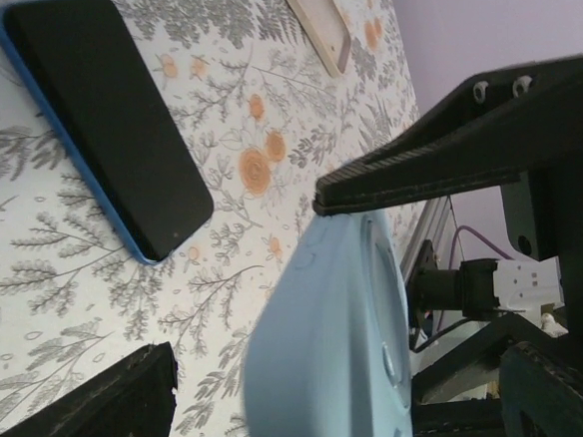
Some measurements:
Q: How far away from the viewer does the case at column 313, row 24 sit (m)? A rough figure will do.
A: The z-distance from the camera to the case at column 313, row 24 is 0.45 m.
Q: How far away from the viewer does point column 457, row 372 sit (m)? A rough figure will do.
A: The z-distance from the camera to point column 457, row 372 is 0.16 m.
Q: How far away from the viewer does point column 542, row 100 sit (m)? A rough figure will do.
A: The z-distance from the camera to point column 542, row 100 is 0.10 m.
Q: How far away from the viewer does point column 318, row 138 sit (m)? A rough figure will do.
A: The z-distance from the camera to point column 318, row 138 is 0.46 m.
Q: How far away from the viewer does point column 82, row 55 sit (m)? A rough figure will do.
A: The z-distance from the camera to point column 82, row 55 is 0.24 m.
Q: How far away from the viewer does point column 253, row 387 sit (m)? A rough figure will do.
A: The z-distance from the camera to point column 253, row 387 is 0.06 m.
